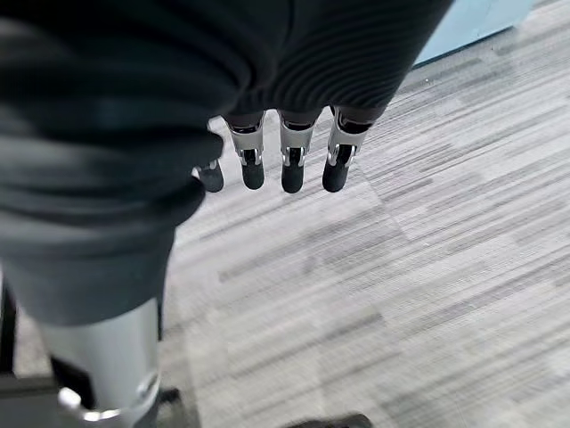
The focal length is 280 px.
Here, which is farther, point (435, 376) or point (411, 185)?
point (411, 185)

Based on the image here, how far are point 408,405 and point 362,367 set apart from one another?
92mm

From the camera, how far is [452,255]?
1.868ft

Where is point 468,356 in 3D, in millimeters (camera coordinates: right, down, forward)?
(354, 226, 502)

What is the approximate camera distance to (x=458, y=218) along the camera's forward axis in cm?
59.3

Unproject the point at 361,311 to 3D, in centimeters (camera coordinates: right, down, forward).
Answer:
(18.3, 16.6, 56.7)

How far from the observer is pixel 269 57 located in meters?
0.065

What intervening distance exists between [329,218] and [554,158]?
49.0 centimetres

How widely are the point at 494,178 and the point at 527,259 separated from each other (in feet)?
0.588

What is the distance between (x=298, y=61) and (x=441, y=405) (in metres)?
0.612

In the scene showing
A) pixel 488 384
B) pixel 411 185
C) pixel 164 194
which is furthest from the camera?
pixel 411 185

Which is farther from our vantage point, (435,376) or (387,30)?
(435,376)

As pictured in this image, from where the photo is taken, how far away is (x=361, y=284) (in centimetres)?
58.6

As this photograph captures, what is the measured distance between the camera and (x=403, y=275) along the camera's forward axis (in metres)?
0.575

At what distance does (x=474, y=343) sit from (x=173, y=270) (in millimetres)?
641

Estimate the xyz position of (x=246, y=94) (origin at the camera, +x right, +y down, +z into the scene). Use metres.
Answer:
(-0.007, -0.038, 0.079)

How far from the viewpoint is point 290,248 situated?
64.5cm

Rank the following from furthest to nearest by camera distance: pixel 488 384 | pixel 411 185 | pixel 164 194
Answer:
pixel 411 185, pixel 488 384, pixel 164 194

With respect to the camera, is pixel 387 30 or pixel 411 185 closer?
pixel 387 30

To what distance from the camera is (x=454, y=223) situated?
1.939 feet

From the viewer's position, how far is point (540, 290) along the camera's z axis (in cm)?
51.4

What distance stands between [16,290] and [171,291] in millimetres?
646

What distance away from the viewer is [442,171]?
63.6 cm
